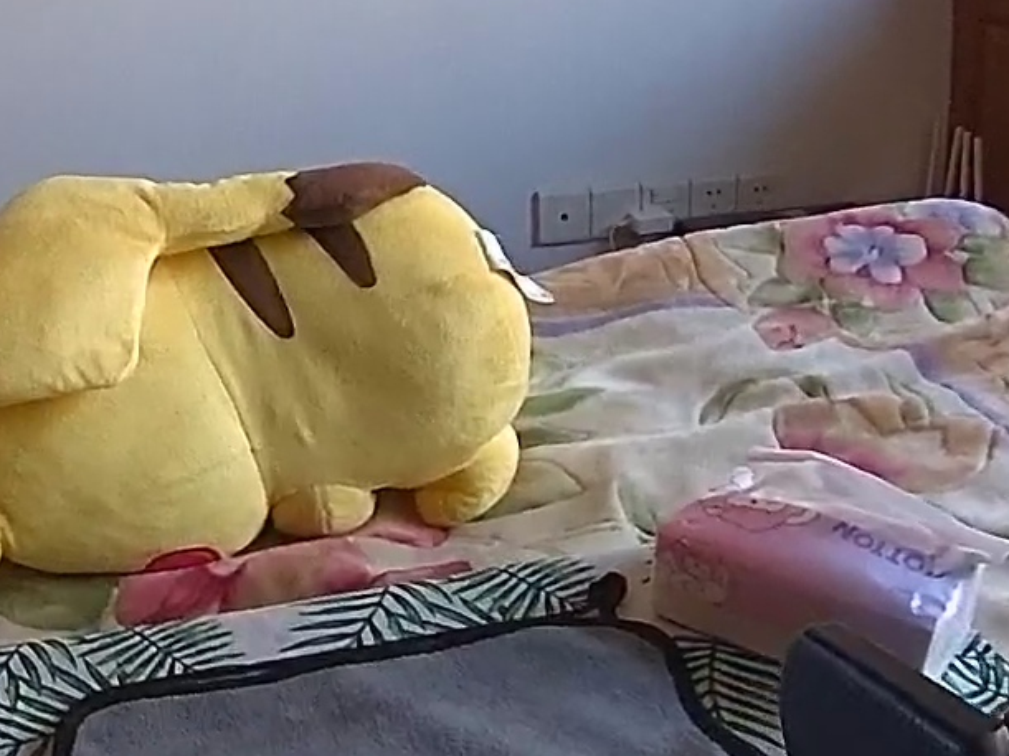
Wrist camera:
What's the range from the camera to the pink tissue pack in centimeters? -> I'd say 58.0 centimetres.
